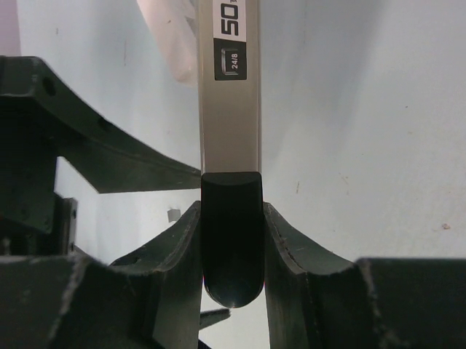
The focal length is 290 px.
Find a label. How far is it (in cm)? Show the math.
Position in the image: (230, 58)
Edge pixels: (213, 40), (245, 39)
Size in the image = √((245 - 213)² + (40 - 39)²) = 32 px
Actual size ≈ 1.3 cm
Depth = focal length · actual size / size in the image = 290 · 1.3 / 32 = 11.8 cm
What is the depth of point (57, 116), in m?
0.124
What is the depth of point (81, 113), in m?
0.136
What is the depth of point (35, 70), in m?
0.118
